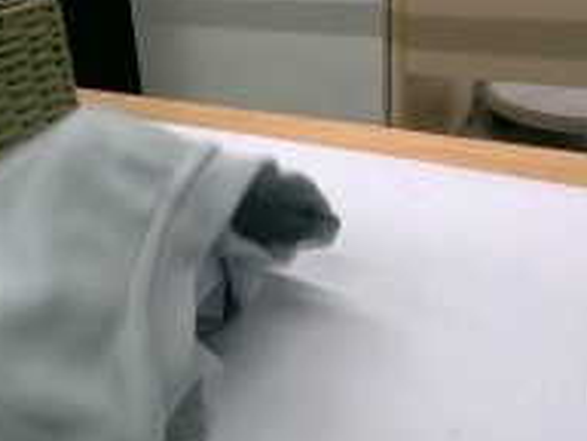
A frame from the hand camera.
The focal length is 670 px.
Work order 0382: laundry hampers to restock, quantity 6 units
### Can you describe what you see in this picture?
A pale grey-green piece of fabric lies bunched up on a white surface with a wooden edge, with a green woven object at the upper left and pale furniture-like shapes behind.

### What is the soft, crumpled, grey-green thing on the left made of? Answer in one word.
Fabric

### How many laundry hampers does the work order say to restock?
6 units

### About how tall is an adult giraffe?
An adult giraffe usually stands about 4.3 to 5.5 metres tall.

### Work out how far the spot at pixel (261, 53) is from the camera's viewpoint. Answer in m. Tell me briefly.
1.70 metres from the camera.

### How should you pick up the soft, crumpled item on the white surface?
Pinch a raised fold or edge gently and lift it slowly so it doesn't snag or drag.

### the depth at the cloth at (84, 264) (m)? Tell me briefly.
0.20 metres.

